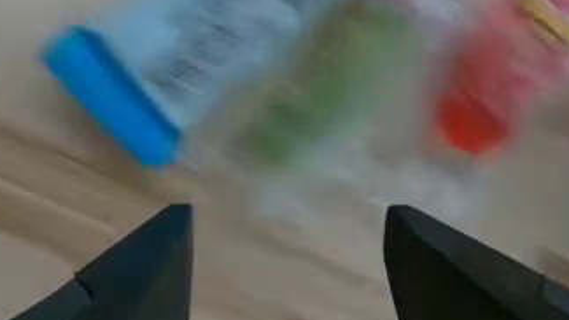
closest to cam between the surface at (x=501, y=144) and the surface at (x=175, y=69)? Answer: The nearer one is the surface at (x=175, y=69).
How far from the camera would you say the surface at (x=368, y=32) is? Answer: I'd say 13.6 cm.
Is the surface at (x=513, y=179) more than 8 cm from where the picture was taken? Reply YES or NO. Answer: YES
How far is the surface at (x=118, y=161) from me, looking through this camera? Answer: 13.1 cm.
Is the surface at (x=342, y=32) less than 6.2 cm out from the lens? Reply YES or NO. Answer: NO
